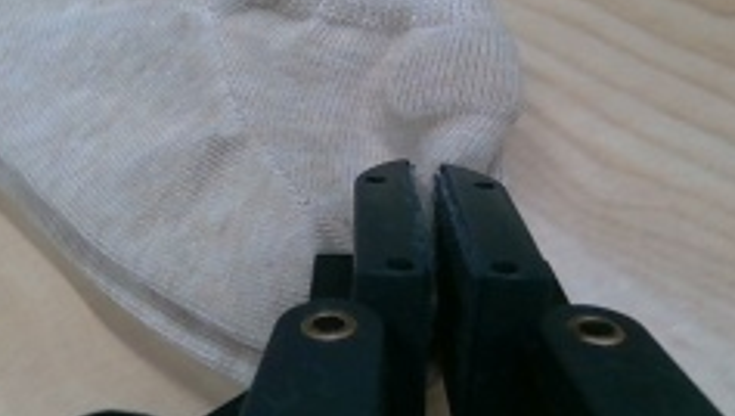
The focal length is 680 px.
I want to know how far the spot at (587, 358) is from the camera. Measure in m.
0.065m

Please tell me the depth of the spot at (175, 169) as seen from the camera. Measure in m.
0.107m

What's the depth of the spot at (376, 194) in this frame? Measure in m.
0.092m

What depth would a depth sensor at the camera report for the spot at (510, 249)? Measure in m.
0.079m

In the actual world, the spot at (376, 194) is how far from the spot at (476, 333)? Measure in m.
0.026m

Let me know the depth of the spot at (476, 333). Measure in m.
0.075m

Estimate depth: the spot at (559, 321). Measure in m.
0.071m

